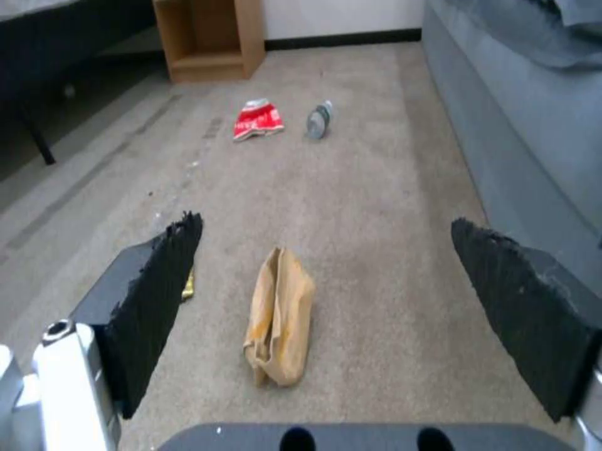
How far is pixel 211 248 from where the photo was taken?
0.655m

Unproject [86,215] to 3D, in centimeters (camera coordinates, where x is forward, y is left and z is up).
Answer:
(78.7, 56.2, 2.0)

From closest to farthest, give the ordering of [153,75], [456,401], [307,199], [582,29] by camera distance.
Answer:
[582,29] < [456,401] < [307,199] < [153,75]

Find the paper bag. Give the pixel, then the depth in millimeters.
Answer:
(279, 316), 450 millimeters

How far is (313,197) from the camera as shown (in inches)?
29.22

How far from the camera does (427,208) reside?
2.214ft

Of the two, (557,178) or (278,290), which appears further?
(278,290)

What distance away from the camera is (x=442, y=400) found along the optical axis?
406 mm

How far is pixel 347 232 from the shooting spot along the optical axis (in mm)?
647

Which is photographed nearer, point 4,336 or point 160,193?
point 4,336

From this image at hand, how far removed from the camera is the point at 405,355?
17.85 inches

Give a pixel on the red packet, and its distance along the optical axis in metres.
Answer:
(257, 118), 1.009 metres

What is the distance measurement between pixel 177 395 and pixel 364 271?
348 millimetres

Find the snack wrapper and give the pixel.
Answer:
[188, 287]

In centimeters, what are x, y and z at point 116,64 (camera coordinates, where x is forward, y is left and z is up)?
(187.5, 115.3, 75.5)

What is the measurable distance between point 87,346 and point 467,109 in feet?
2.835

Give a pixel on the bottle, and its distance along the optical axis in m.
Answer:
(318, 118), 0.920 m

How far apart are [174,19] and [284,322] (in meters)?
1.465

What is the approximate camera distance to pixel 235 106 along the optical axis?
1.198 m

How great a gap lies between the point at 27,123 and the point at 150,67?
90.5 centimetres

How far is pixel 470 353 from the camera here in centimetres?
44.5
